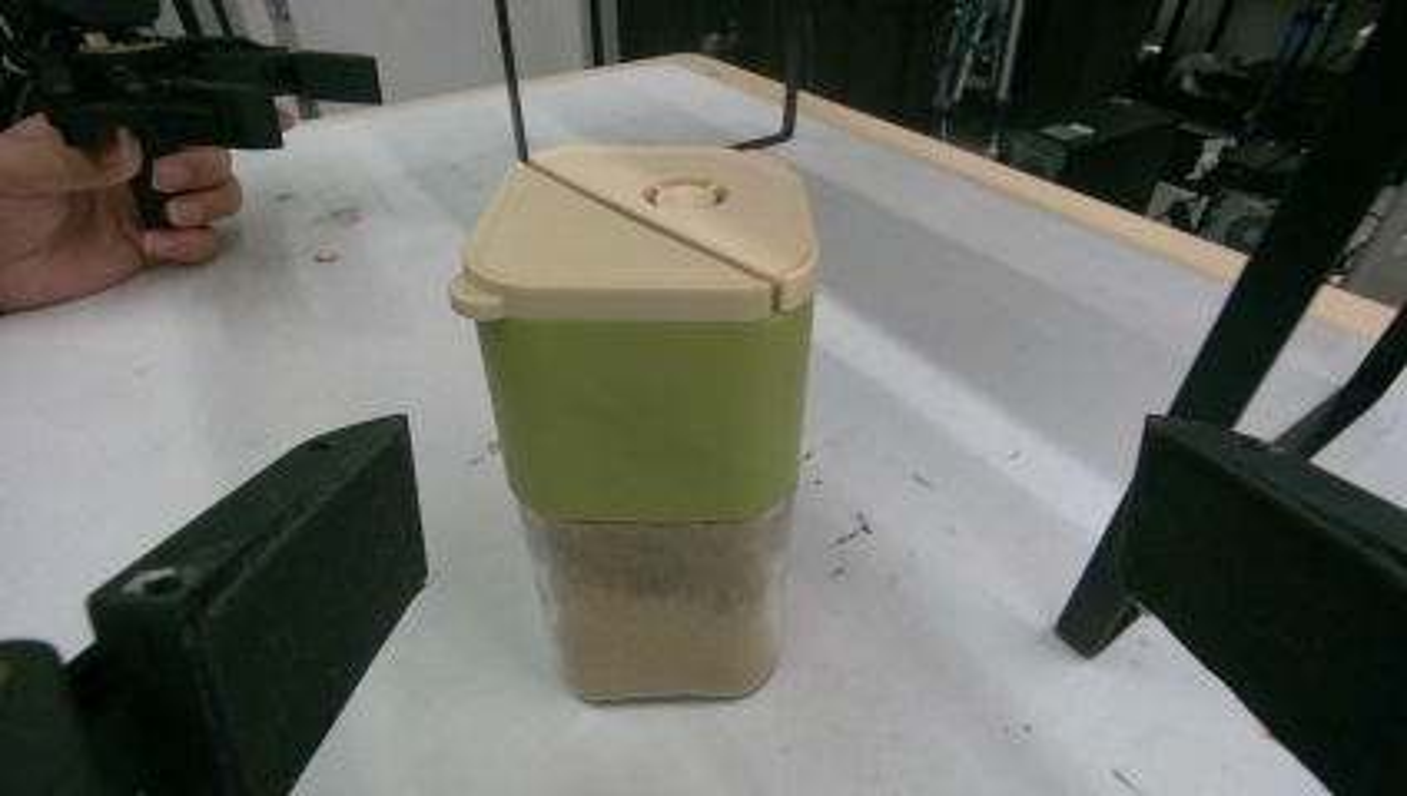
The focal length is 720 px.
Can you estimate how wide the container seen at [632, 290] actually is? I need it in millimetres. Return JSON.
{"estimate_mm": 55}
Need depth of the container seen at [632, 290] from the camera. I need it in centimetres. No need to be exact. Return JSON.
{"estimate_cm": 11}
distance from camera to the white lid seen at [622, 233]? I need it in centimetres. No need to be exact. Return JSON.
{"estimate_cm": 12}
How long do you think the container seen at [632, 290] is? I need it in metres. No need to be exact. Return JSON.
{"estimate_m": 0.13}
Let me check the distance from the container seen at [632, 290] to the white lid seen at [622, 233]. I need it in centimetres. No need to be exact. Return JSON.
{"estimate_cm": 2}
